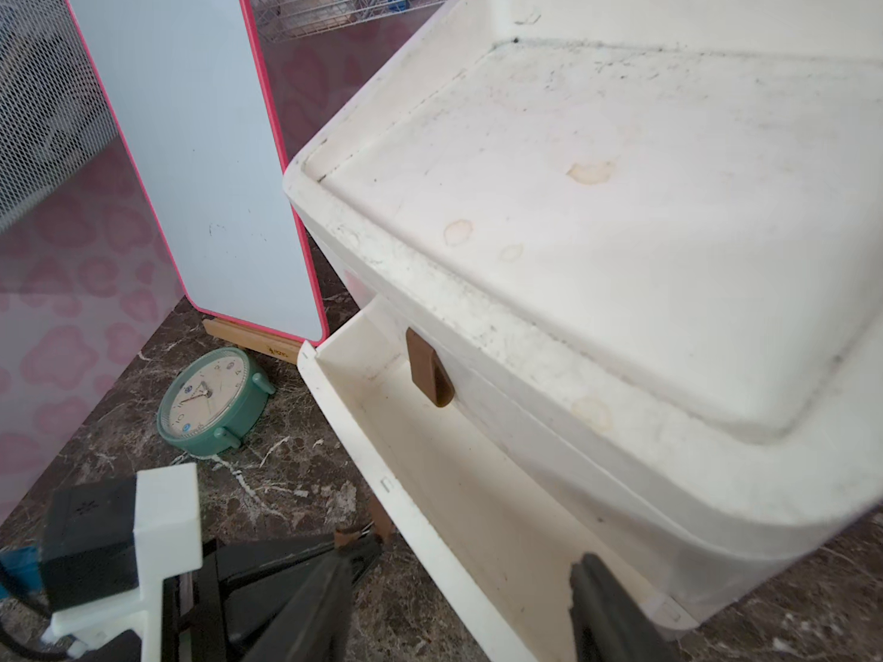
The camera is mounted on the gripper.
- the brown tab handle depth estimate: 0.181 m
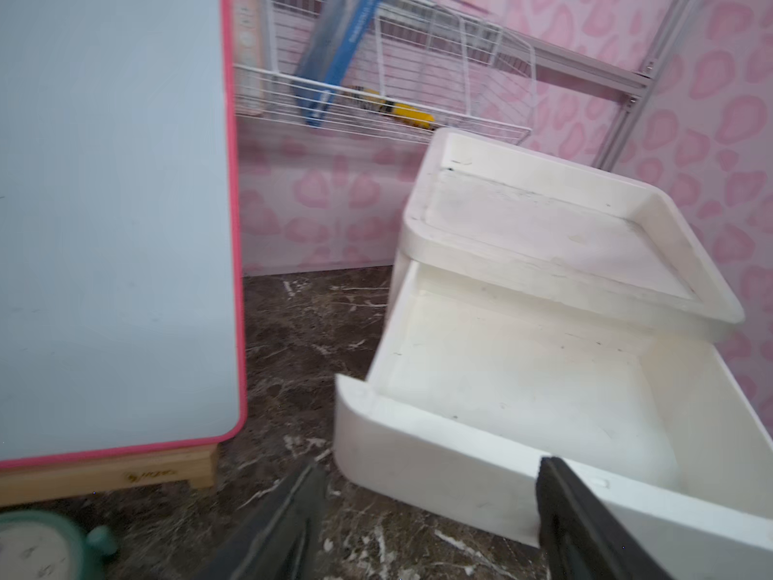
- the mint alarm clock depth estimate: 0.232 m
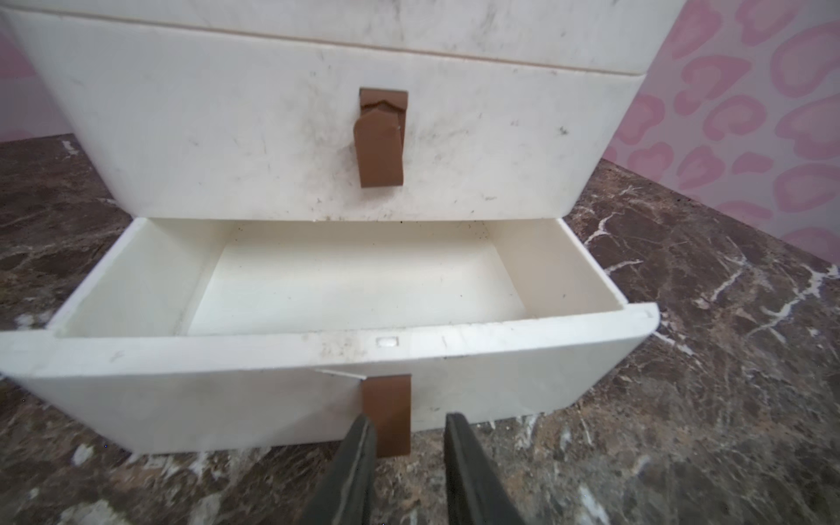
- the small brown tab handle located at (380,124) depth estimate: 0.122 m
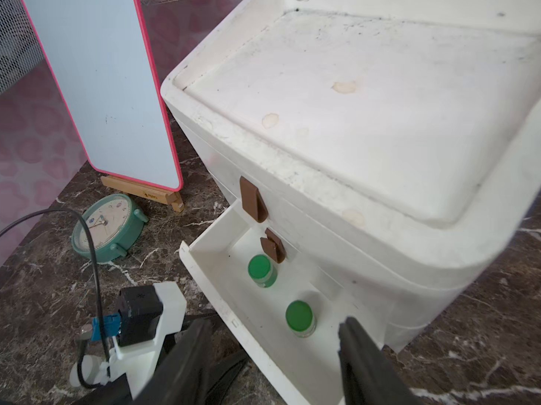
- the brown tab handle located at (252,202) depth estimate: 0.194 m
